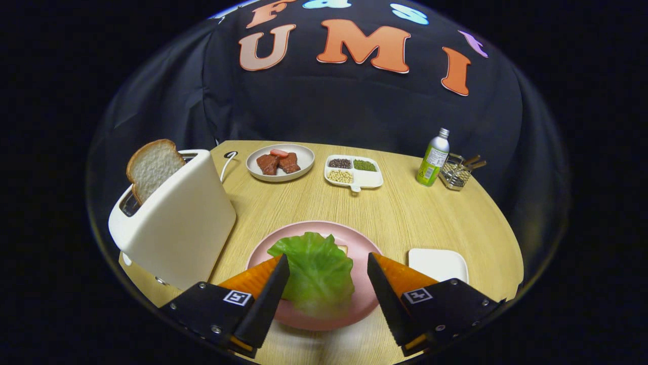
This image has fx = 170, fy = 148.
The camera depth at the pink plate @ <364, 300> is 7 inches.
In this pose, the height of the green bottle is 7 inches.
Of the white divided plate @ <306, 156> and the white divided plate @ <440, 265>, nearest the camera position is the white divided plate @ <440, 265>.
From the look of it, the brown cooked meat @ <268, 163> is 17 inches from the camera.
